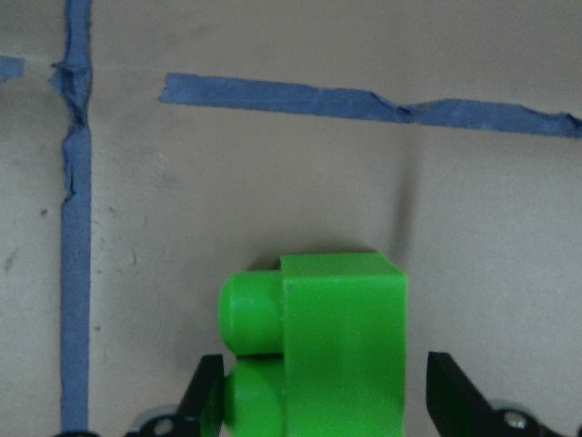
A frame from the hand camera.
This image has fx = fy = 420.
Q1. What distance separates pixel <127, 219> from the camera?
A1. Approx. 15.1 cm

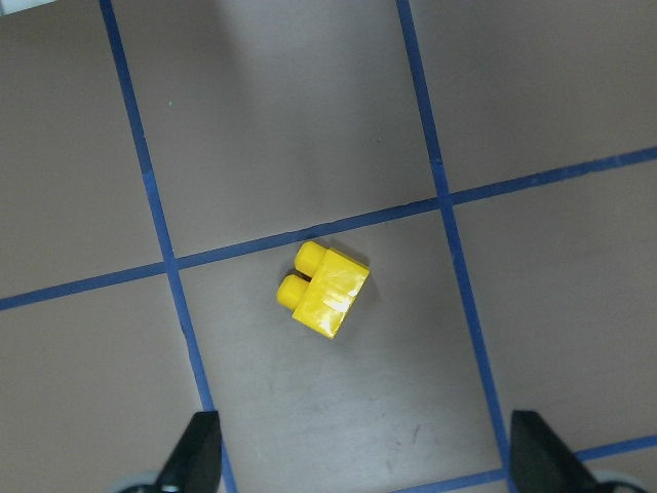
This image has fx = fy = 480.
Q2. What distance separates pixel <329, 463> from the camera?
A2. Approx. 41.5 cm

